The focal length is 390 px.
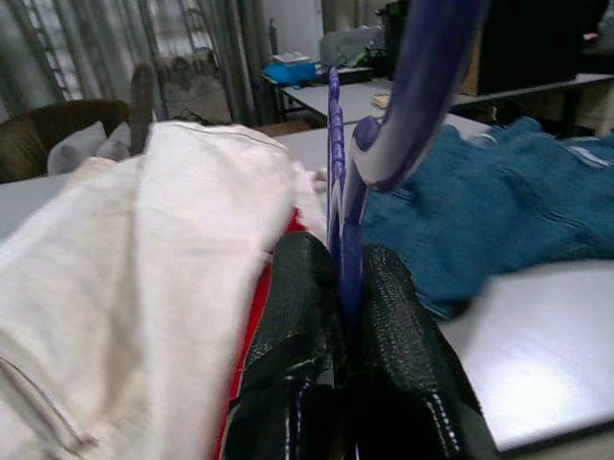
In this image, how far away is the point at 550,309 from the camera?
0.859ft

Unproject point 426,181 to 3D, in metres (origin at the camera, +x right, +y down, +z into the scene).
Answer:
(0.111, -0.044, 0.372)

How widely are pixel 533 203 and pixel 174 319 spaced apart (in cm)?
30.6

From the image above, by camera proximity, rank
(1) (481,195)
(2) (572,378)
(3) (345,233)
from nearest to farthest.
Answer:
1. (3) (345,233)
2. (2) (572,378)
3. (1) (481,195)

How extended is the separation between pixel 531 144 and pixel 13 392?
47.4 centimetres

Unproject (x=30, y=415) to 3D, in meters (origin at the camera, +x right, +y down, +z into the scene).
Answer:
(-0.109, 0.073, 0.149)

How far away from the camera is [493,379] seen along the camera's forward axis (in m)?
0.217

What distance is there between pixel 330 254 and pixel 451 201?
0.267m

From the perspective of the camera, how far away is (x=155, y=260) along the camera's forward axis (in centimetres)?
21.9

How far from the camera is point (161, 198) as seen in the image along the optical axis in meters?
0.252

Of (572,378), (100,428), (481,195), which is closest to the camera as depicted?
(100,428)

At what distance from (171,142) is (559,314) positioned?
32.3cm

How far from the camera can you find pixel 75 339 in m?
0.170

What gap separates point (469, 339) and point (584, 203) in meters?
0.193

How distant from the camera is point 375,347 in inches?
2.39

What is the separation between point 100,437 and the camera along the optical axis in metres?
0.152

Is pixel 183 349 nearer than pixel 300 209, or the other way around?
pixel 183 349

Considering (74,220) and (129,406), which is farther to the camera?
(74,220)

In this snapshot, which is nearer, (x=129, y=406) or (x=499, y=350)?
(x=129, y=406)

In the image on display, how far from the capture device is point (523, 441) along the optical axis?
0.602 ft

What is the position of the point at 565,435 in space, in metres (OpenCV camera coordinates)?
(0.122, 0.100, 0.185)

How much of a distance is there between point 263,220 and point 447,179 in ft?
0.611

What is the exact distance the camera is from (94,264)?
20.5 centimetres
